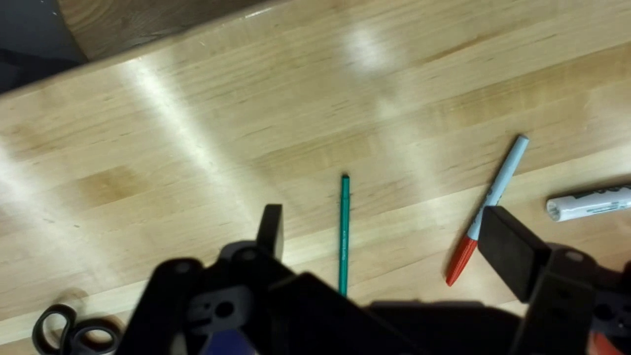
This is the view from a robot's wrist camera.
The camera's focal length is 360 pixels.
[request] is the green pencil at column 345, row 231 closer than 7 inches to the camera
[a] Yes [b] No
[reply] b
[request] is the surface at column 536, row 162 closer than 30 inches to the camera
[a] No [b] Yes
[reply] b
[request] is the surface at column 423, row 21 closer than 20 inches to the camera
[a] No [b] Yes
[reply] b
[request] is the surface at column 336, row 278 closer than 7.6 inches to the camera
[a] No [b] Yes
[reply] a
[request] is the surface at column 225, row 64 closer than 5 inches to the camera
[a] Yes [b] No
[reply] b
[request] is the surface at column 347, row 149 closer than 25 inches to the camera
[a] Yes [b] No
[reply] a
